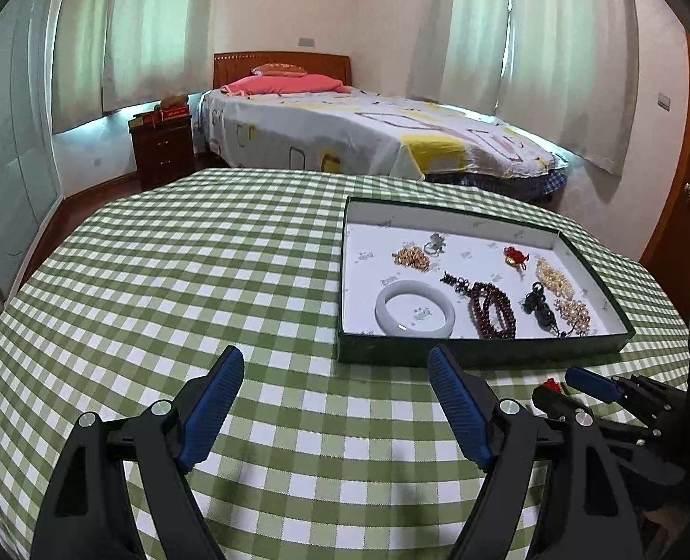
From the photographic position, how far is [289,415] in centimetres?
16.3

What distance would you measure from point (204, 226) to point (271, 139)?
0.749 meters

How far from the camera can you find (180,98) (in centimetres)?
147.8

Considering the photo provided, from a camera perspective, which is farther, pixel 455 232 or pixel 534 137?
pixel 534 137

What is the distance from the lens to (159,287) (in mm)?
236

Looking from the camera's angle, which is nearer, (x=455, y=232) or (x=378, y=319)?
(x=378, y=319)

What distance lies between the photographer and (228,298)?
237 millimetres

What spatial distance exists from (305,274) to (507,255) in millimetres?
254

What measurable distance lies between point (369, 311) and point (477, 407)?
16.5cm

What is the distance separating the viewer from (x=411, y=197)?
0.424 m

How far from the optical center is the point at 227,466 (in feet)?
0.428

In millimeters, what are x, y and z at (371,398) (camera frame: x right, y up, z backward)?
(18, -79, -178)

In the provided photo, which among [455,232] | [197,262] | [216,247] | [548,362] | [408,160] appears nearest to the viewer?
[548,362]

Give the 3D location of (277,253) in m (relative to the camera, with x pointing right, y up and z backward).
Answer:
(-0.071, 0.028, -0.293)

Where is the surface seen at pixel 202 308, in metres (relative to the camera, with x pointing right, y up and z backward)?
(-0.123, -0.025, -0.224)

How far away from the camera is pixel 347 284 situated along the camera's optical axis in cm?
26.1

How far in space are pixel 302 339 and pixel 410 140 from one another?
491 mm

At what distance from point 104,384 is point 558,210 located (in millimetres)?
2032

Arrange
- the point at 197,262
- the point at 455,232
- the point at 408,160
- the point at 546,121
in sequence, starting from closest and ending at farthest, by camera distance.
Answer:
the point at 197,262, the point at 455,232, the point at 408,160, the point at 546,121

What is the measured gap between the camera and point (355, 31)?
2050 mm

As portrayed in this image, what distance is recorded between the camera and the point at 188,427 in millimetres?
65

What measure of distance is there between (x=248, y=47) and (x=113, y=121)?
1268 millimetres

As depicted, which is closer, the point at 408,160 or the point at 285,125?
the point at 408,160
